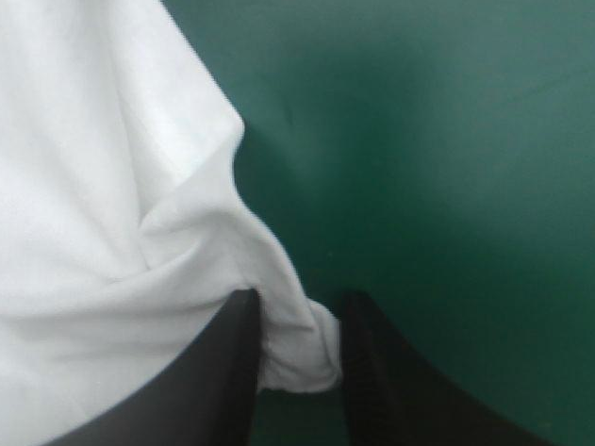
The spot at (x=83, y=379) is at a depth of 13.7 centimeters.
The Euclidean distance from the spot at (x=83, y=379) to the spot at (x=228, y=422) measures 7.7 centimeters.
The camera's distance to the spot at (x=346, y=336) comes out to 11.0 centimeters.
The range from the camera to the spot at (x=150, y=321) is 12.6 centimeters.
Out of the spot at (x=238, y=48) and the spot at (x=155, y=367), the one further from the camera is the spot at (x=155, y=367).
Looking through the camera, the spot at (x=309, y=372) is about 12.8 centimeters away.
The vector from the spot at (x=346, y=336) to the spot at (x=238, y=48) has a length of 7.1 centimeters.
